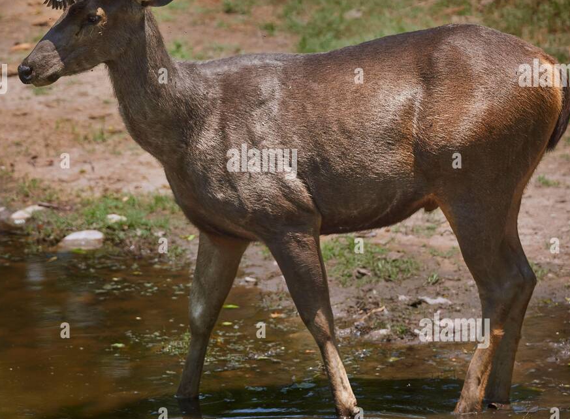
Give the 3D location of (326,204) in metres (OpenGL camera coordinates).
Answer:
(0.24, 0.03, -6.78)

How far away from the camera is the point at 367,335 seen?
8174 millimetres

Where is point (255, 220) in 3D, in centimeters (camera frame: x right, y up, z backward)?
(-16, -6, -659)

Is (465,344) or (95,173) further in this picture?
(95,173)

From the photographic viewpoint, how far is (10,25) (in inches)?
553

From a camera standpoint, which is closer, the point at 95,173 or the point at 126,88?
the point at 126,88

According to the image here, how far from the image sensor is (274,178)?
21.7 ft

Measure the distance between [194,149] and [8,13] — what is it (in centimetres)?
839

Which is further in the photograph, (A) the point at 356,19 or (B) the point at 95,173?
(A) the point at 356,19

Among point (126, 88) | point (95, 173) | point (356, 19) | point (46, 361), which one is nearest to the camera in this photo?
point (126, 88)

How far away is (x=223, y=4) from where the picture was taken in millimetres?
14391

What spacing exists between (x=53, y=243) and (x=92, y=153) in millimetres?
1641

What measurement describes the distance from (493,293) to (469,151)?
0.86 meters

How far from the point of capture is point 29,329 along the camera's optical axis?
8.36m

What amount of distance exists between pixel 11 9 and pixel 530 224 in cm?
749

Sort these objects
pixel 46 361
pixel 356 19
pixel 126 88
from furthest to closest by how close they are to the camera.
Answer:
pixel 356 19
pixel 46 361
pixel 126 88

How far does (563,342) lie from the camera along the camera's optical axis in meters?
7.88

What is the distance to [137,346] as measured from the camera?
810cm

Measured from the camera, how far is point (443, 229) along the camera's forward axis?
390 inches

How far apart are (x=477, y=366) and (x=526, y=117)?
1.44 meters

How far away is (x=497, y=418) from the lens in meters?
6.78

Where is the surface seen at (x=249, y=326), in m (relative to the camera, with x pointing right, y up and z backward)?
(-0.25, -0.83, -8.46)

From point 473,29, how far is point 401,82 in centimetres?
55
